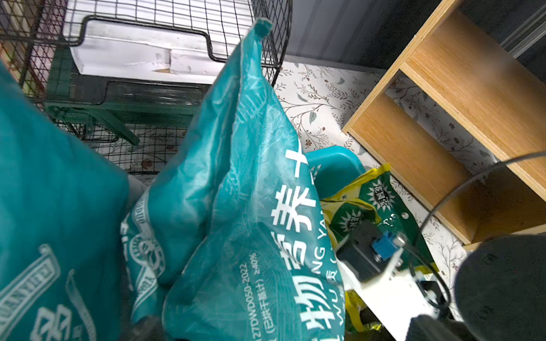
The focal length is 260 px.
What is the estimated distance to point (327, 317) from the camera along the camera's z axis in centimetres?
14.0

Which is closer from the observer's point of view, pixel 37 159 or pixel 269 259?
pixel 37 159

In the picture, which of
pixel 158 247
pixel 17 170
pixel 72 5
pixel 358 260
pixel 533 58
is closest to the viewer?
pixel 17 170

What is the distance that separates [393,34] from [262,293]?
63.5 centimetres

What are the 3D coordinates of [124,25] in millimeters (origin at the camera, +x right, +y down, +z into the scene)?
(-124, -113, 228)

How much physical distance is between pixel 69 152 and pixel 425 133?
1.980 ft

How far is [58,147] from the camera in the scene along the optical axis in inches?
4.23

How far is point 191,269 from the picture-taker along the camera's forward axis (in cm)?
12.9

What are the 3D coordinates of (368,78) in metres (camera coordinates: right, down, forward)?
(0.227, -0.202, 0.615)

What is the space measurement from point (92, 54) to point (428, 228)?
539mm

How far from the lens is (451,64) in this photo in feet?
1.33

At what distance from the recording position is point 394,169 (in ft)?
1.58

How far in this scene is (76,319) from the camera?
100mm

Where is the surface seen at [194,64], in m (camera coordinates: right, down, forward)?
(-0.079, -0.101, 0.272)

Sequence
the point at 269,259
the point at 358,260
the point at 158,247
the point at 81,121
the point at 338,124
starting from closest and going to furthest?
the point at 158,247, the point at 269,259, the point at 358,260, the point at 81,121, the point at 338,124

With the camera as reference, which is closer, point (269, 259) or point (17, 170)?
point (17, 170)

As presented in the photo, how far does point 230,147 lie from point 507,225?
508mm

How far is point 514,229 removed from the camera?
15.52 inches

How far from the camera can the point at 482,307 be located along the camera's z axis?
103 millimetres

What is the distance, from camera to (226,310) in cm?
12.9

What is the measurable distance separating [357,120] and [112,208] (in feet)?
1.53

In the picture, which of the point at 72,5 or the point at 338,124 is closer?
the point at 72,5

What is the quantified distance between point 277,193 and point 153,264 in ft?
0.25
